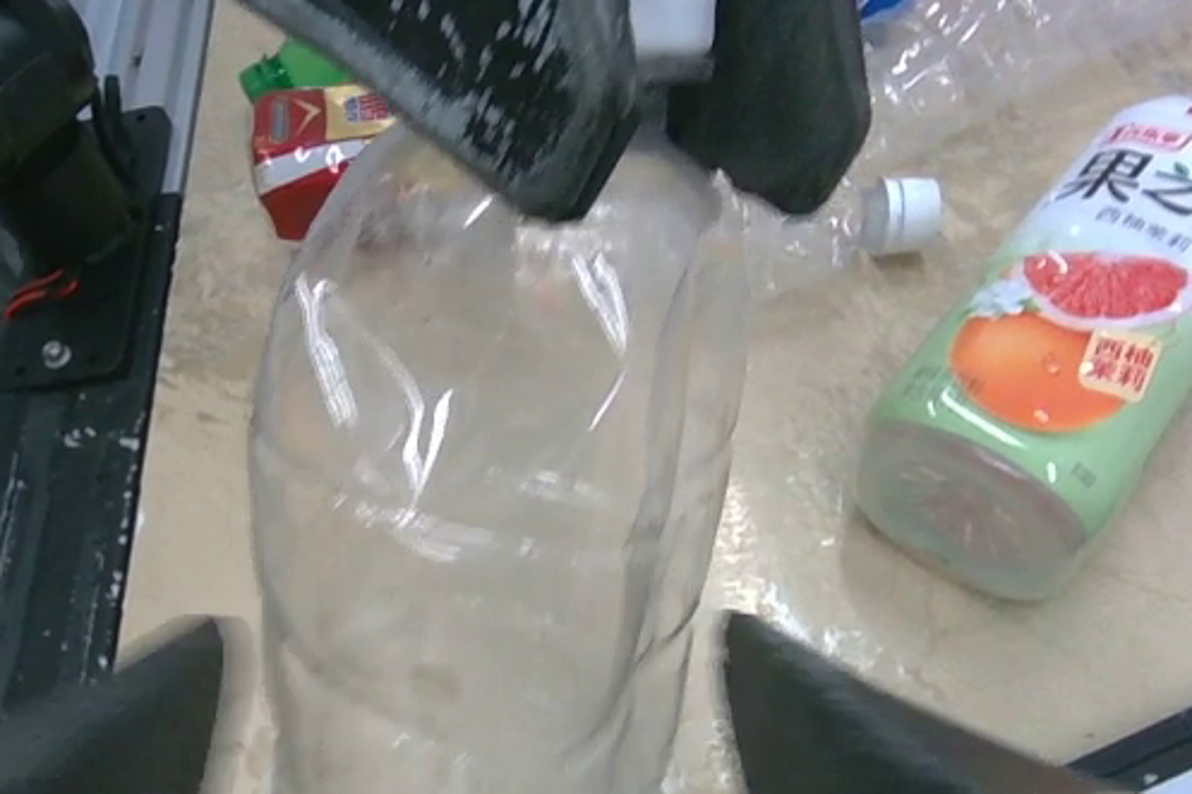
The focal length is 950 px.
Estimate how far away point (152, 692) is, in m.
0.12
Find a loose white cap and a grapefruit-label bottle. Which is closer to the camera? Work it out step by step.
Loose white cap: pixel (902, 214), depth ~ 38.8 cm
Grapefruit-label bottle: pixel (1039, 341), depth ~ 29.2 cm
Depths: 29.2 < 38.8
Answer: grapefruit-label bottle
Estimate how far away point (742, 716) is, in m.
0.14
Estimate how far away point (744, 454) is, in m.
0.39
